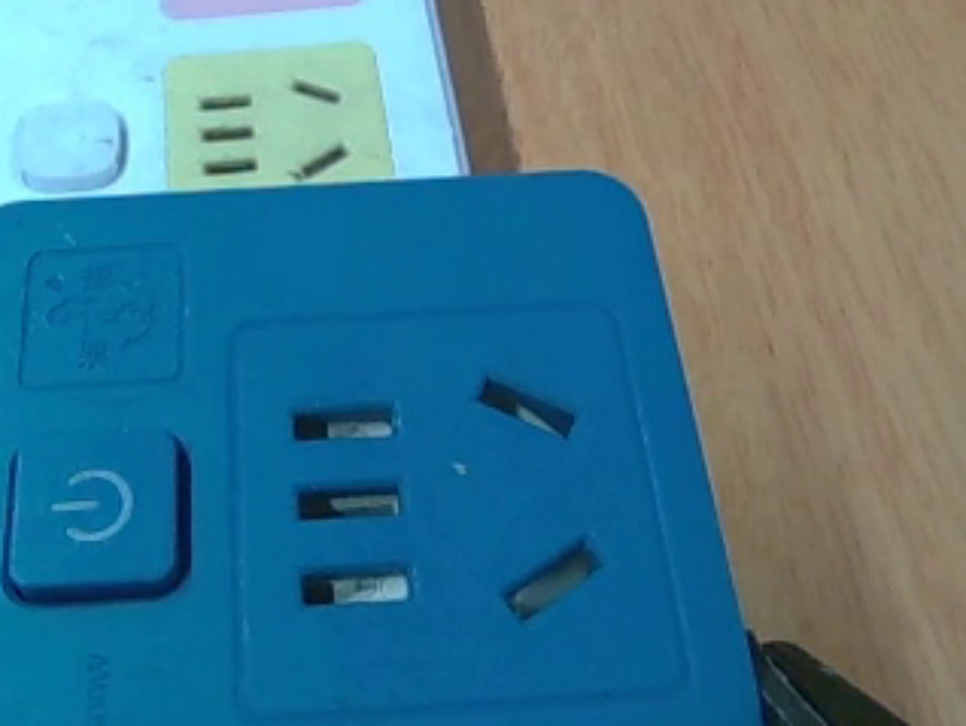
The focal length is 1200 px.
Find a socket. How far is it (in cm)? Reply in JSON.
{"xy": [259, 116], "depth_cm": 18.5}
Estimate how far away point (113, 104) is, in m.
0.186
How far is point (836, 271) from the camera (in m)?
0.205
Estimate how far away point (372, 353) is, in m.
0.094
